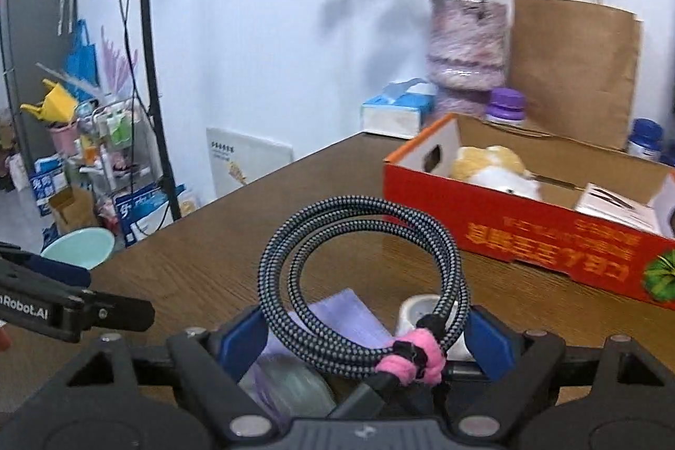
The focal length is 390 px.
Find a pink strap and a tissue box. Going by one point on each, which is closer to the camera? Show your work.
Pink strap: pixel (396, 365), depth ≈ 11.0 cm
Tissue box: pixel (401, 117), depth ≈ 61.6 cm
Compare the depths: 11.0 < 61.6
Closer to the camera: pink strap
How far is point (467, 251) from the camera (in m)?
0.357
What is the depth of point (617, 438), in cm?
4.5
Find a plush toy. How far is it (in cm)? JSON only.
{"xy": [497, 167], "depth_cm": 40.2}
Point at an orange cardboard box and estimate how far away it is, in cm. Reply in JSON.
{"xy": [666, 268], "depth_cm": 25.9}
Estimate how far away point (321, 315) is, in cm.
28.0
